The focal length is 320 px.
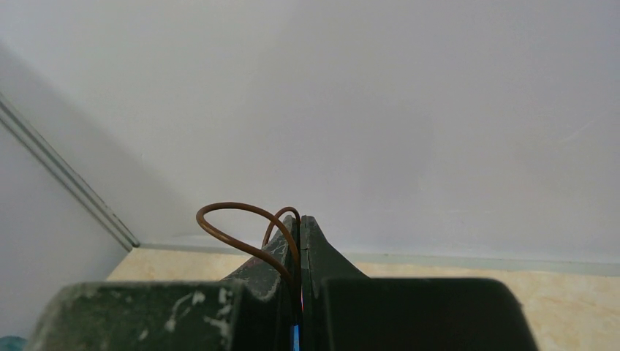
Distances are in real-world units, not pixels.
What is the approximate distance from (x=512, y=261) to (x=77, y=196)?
36.83 inches

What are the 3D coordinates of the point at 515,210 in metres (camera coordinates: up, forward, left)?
(-0.048, 0.451, -0.296)

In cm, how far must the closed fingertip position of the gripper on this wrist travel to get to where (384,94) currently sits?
30.3

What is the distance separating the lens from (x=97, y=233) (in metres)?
0.82

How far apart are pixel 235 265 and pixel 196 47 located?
1.434 ft

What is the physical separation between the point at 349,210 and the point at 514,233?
0.842 ft

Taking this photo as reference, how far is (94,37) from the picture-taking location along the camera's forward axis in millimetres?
488

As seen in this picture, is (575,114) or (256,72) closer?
(575,114)

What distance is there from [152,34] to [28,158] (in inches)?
19.40

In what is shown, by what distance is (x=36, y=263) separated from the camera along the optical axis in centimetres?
69.6

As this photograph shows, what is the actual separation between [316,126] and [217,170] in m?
0.24

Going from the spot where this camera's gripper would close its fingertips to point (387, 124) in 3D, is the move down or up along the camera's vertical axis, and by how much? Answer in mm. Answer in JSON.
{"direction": "up", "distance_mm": 93}

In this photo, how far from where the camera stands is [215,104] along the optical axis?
19.71 inches

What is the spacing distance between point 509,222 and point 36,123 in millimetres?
937

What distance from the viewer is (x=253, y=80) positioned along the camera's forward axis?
0.45 meters

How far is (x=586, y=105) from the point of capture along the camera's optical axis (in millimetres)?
340

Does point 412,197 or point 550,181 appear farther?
point 412,197

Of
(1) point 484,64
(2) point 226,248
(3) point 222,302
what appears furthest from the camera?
(2) point 226,248

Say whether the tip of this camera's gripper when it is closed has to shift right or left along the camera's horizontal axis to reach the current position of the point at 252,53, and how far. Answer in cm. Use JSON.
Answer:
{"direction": "left", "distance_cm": 7.4}

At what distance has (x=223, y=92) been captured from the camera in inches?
18.95

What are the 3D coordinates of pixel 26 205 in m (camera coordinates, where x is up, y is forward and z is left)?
(-0.060, 0.686, 0.623)

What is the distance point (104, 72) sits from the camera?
0.53 meters

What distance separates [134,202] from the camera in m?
0.77

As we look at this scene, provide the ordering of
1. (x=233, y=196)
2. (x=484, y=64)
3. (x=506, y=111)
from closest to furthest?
1. (x=484, y=64)
2. (x=506, y=111)
3. (x=233, y=196)

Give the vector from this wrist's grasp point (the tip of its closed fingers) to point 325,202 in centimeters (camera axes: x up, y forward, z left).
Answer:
(-2.4, 41.8, -3.2)

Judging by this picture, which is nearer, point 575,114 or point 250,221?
point 575,114

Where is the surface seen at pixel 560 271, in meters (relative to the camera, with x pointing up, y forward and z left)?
(-0.137, 0.455, -0.365)
